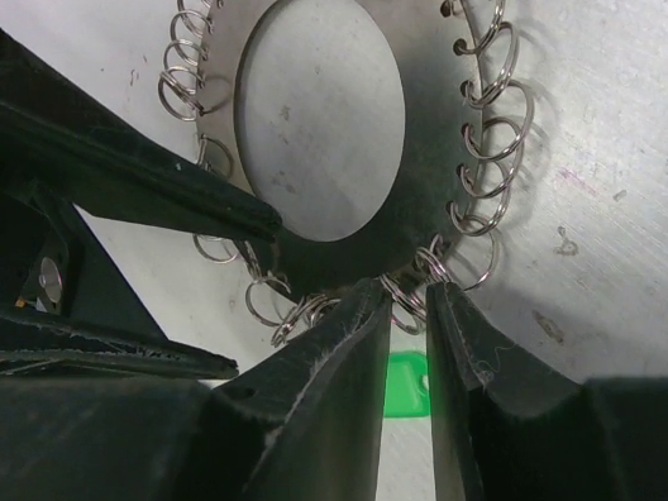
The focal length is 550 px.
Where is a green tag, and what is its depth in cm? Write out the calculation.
Position in the image: (408, 363)
Edges: (406, 352), (406, 416)
Apparent size = 416 - 352 = 64 px
True size: about 2.3 cm
Distance from the camera = focal length * true size / apparent size = 550 * 2.3 / 64 = 19.8 cm
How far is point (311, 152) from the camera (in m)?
0.20
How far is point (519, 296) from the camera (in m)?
0.15
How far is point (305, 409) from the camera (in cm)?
6.1
